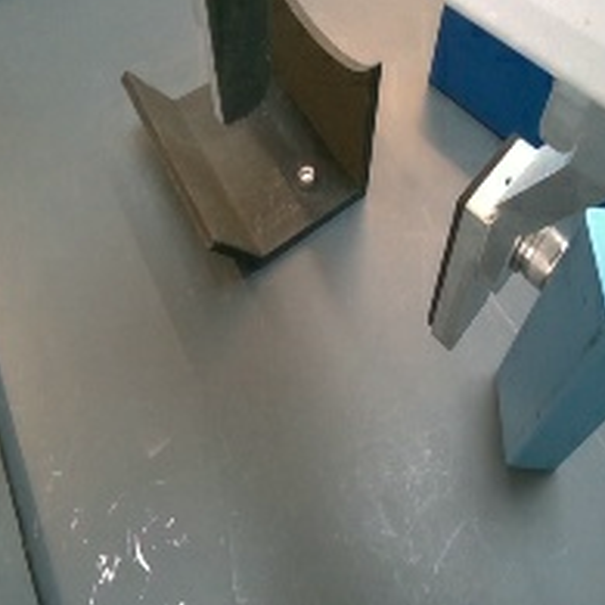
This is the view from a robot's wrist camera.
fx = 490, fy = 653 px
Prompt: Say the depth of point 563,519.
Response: About 22.6cm.

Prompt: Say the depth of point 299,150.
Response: About 31.2cm.

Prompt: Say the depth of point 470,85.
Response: About 32.4cm.

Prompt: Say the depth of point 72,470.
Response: About 23.8cm.

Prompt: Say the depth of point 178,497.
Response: About 23.3cm.

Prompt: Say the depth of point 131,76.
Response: About 30.1cm.

